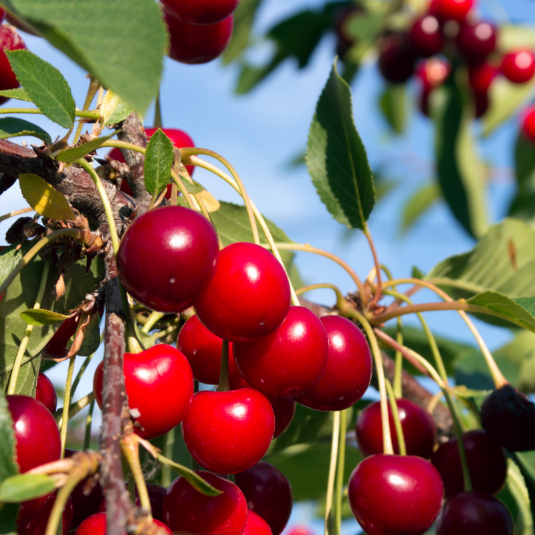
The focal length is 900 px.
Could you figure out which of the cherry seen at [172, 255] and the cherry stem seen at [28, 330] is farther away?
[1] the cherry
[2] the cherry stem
2
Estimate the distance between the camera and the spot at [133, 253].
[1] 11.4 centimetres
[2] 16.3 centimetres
2
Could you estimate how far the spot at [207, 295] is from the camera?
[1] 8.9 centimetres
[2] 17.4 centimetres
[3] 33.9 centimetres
2
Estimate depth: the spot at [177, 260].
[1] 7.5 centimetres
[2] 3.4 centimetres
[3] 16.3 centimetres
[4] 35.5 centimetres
3
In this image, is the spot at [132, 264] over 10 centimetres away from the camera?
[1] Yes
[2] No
1
